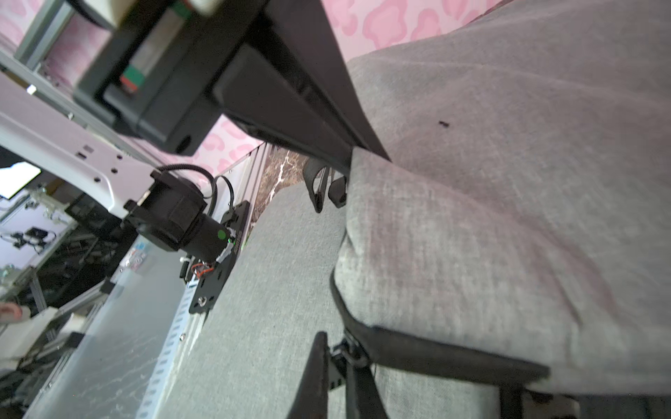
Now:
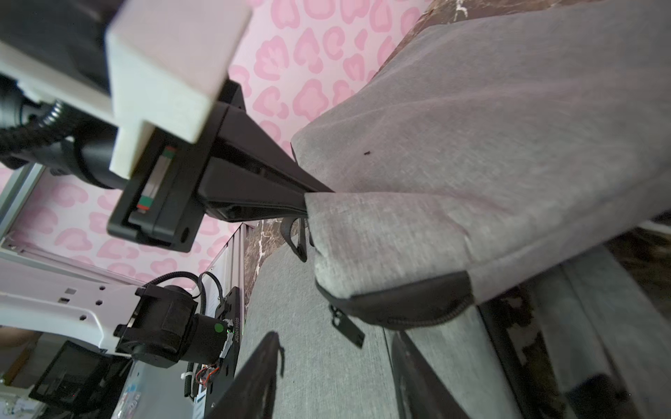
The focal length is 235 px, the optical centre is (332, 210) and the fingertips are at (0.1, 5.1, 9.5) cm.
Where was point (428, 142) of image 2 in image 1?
[533, 149]
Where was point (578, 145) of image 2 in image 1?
out of view
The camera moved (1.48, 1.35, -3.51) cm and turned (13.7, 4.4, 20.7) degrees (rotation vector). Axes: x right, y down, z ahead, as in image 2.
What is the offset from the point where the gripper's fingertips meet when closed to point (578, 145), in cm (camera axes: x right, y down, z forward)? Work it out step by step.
Match in image 1: out of view, so can't triangulate
Estimated depth ~ 10.7 cm
Right of the camera ~ 11.2 cm
Down from the camera ~ -2.8 cm
From the fingertips = (right, down, depth) - fingertips = (11.2, -2.8, 10.7) - (0.1, 5.1, 9.5) = (11.1, -7.9, 1.2) cm
Between the fingers? no
